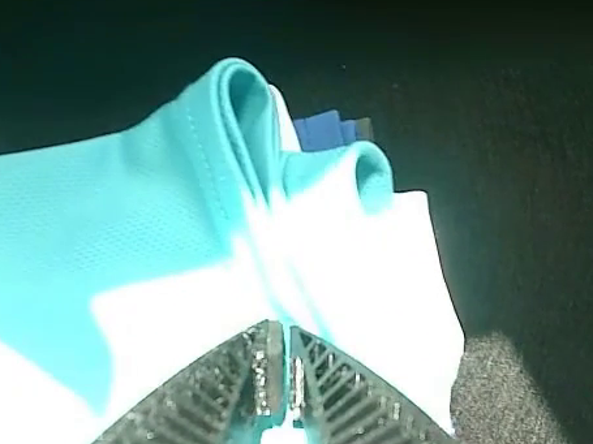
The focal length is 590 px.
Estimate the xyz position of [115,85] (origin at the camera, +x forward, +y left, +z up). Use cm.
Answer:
(23.2, 7.0, 5.3)

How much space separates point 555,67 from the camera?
270 mm

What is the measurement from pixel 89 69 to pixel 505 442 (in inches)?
8.39

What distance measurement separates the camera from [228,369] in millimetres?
114

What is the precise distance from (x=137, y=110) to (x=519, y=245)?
0.16 metres

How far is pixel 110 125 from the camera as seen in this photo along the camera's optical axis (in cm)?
22.7

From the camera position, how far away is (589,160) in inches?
10.27

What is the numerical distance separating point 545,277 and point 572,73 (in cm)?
9.7

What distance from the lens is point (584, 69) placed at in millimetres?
272

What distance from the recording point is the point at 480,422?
0.22 metres

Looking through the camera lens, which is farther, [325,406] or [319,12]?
[319,12]

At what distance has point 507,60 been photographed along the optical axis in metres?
0.27

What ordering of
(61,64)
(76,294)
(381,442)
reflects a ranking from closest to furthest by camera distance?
(381,442), (76,294), (61,64)

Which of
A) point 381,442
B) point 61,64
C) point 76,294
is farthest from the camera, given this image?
point 61,64

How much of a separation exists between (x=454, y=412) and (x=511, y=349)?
0.114 ft

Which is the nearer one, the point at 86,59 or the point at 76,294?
the point at 76,294

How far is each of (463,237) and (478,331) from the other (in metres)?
0.04

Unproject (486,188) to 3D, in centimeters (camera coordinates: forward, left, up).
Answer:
(24.8, -8.0, 1.4)

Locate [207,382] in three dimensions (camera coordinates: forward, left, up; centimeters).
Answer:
(10.9, 1.7, -3.0)

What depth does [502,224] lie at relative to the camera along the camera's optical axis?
0.805 ft

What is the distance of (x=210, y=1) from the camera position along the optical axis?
0.25m

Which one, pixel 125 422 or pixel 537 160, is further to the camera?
pixel 537 160

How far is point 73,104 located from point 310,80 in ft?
0.31
